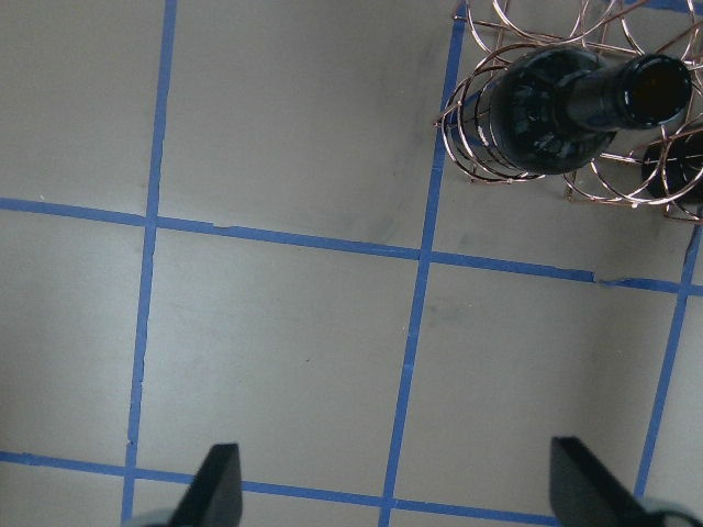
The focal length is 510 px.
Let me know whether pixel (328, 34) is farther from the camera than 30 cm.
Yes
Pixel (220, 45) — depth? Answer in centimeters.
Approx. 42.9 cm
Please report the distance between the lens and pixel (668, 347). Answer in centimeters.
Approx. 46.5 cm
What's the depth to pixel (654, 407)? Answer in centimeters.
Approx. 47.2 cm
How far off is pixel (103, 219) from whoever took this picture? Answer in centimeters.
Approx. 44.7 cm
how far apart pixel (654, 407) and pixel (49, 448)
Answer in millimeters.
Approx. 567 mm
